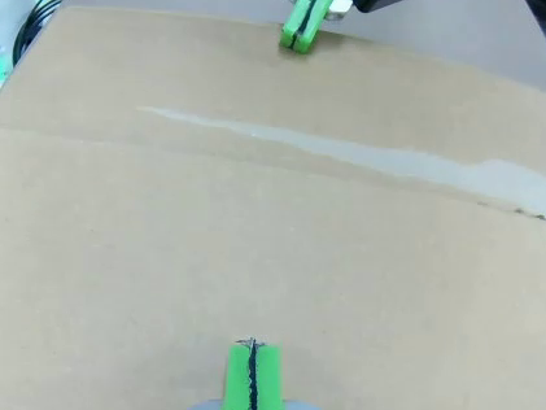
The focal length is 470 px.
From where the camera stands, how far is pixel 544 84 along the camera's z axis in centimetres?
46.3

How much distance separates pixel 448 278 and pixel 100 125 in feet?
0.560

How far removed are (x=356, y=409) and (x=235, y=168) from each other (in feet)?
0.357

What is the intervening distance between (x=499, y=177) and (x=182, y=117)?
0.162 m

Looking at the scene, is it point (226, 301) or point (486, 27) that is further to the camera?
point (486, 27)

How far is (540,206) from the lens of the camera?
0.709 feet

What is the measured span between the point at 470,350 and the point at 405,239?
5.3 centimetres

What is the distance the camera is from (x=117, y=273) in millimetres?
168

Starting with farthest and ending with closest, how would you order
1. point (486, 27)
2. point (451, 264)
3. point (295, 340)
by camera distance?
point (486, 27) → point (451, 264) → point (295, 340)

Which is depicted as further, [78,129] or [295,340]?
[78,129]

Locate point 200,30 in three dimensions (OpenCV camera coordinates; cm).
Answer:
(-4.1, -10.4, 26.5)

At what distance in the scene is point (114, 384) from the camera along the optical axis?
0.480 feet

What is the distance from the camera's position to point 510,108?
0.258 metres

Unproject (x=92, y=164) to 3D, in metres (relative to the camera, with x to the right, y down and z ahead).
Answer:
(-0.077, -0.018, 0.192)

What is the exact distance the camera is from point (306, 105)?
0.775ft

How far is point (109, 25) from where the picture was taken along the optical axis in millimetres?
267

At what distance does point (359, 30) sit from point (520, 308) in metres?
0.355

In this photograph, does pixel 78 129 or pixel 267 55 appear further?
pixel 267 55

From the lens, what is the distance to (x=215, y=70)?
24.0 centimetres

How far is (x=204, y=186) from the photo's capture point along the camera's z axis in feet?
0.633

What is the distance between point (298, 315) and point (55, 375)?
0.297 feet

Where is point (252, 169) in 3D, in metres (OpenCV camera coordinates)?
(-0.009, -0.015, 0.200)

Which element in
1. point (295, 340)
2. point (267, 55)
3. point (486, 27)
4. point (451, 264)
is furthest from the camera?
point (486, 27)
